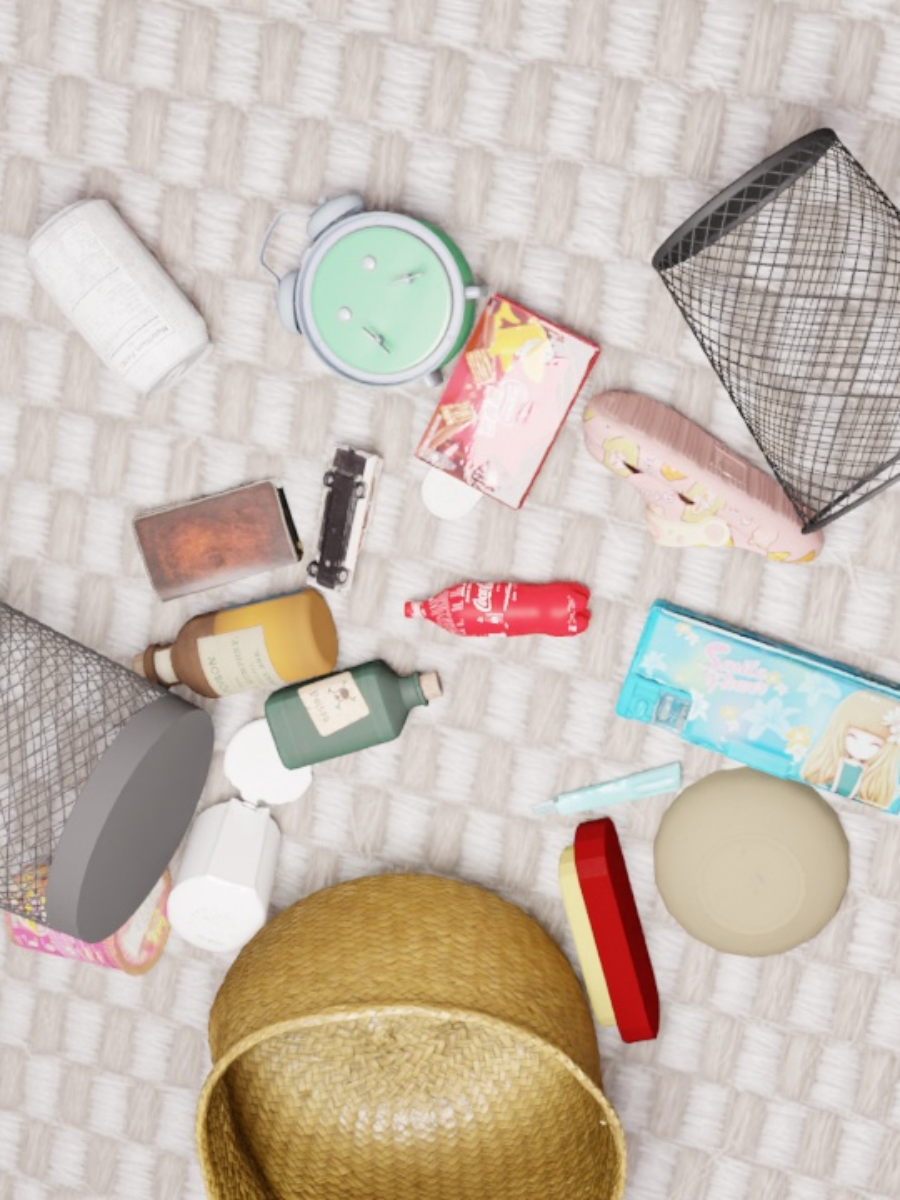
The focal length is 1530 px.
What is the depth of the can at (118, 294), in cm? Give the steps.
Endpoints: (51, 215), (180, 374)
Actual size ≈ 15.1 cm
Size in the image = √((180 - 51)² + (374 - 215)²) = 205 px
Distance = focal length · actual size / size in the image = 1530 · 15.1 / 205 = 112.7 cm
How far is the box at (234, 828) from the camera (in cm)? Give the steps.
Endpoints: (268, 722), (194, 946)
Actual size ≈ 18.5 cm
Size in the image = √((268 - 194)² + (946 - 722)²) = 236 px
Distance = focal length · actual size / size in the image = 1530 · 18.5 / 236 = 119.9 cm
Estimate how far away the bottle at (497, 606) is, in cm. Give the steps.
Endpoints: (403, 608), (590, 610)
Actual size ≈ 14.2 cm
Size in the image = √((590 - 403)² + (610 - 608)²) = 187 px
Distance = focal length · actual size / size in the image = 1530 · 14.2 / 187 = 116.2 cm
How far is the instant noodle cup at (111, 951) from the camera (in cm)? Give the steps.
Endpoints: (8, 932), (170, 888)
Actual size ≈ 13.7 cm
Size in the image = √((170 - 8)² + (932 - 888)²) = 168 px
Distance = focal length · actual size / size in the image = 1530 · 13.7 / 168 = 124.8 cm
